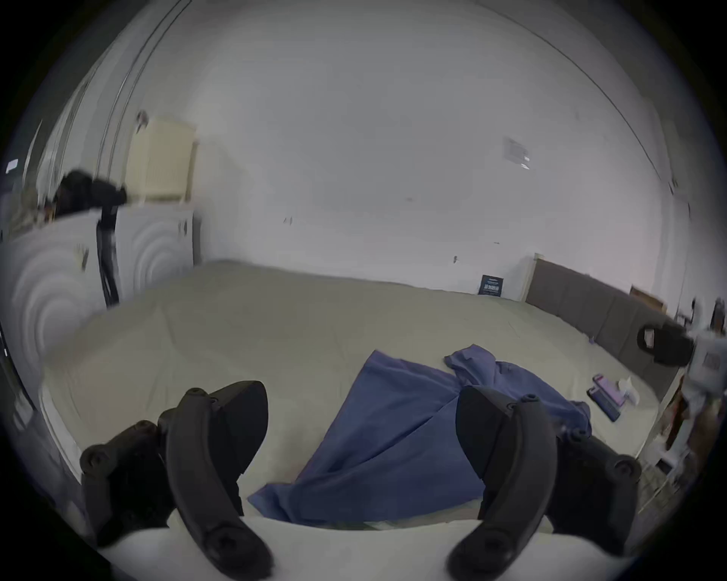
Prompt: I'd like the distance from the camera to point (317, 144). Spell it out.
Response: Ninety-six centimetres

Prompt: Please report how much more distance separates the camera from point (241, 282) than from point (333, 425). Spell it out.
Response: Fifty-three centimetres

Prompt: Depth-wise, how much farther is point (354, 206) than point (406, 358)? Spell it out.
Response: Fifty-eight centimetres

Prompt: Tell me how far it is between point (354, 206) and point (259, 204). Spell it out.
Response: Fifty-four centimetres

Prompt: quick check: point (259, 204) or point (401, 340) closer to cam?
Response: Point (401, 340)

